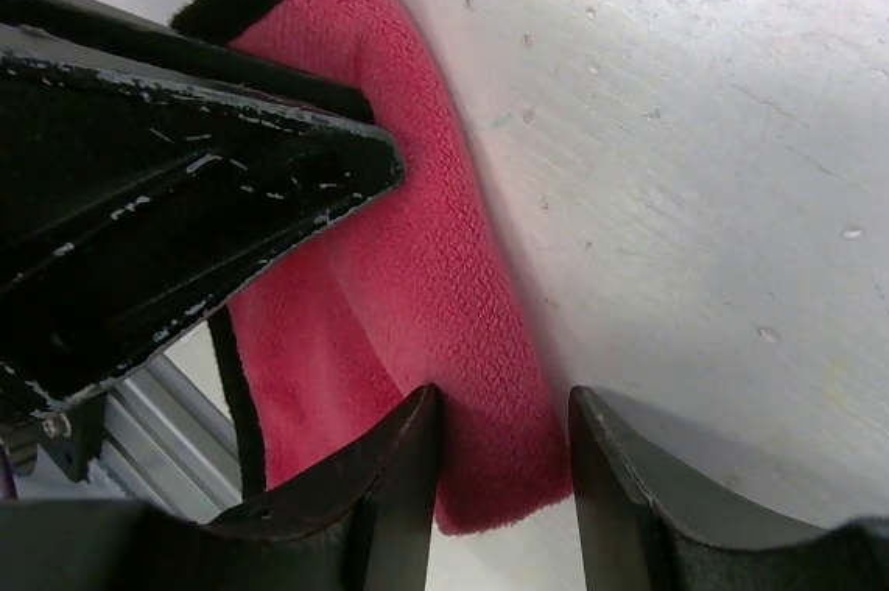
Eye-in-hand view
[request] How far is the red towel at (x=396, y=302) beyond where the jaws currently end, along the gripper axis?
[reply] 1.7 centimetres
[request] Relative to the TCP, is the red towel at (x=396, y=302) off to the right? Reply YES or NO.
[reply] NO
